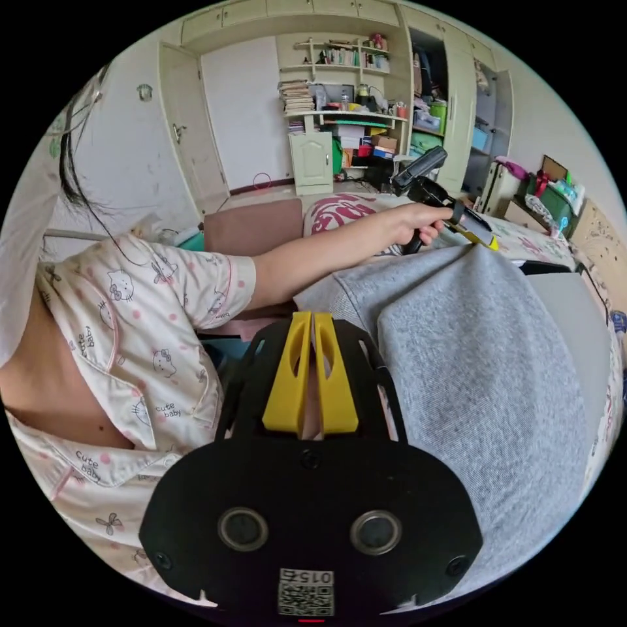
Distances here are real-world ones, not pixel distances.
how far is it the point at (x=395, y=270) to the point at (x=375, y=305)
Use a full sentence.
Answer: The segment joining the point at (x=395, y=270) and the point at (x=375, y=305) has a length of 88 mm.
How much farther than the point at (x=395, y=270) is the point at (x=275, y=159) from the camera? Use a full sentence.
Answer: Along the optical axis, the point at (x=275, y=159) is offset behind the point at (x=395, y=270) by 1828 mm.
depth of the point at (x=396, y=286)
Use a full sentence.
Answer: The point at (x=396, y=286) lies at roughly 271 mm from the camera.
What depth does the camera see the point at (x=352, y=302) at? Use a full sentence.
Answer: From where the picture was taken, the point at (x=352, y=302) is about 259 mm away.
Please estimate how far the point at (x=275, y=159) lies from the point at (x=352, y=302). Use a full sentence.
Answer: The point at (x=275, y=159) and the point at (x=352, y=302) are 3049 mm apart.
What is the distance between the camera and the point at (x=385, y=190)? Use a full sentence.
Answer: The range from the camera to the point at (x=385, y=190) is 1928 mm.
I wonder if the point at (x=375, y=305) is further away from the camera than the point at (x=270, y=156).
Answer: no
